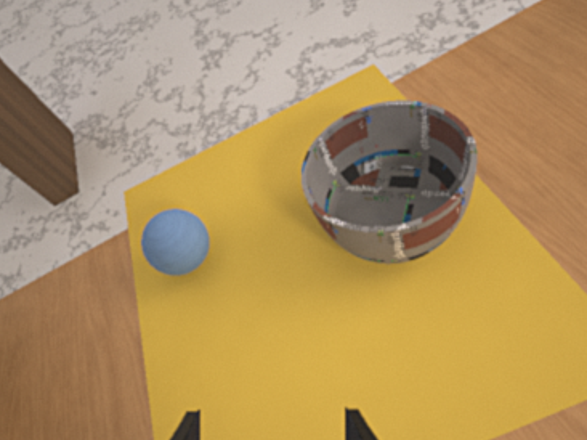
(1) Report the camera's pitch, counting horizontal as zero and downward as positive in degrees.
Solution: 51°.
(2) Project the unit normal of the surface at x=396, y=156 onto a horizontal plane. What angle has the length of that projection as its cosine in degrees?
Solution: 19°.
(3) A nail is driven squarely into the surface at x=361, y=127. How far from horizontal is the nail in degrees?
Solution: 2°.
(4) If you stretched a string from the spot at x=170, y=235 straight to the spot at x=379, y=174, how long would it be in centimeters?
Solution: 21 cm.
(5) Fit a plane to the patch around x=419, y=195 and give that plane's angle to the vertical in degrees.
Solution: 90°.
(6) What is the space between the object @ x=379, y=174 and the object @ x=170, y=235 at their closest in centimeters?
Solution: 11 cm.
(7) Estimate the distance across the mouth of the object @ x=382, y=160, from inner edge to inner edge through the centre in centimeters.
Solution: 13 cm.
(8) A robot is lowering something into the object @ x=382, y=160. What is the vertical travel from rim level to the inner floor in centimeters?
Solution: 7 cm.
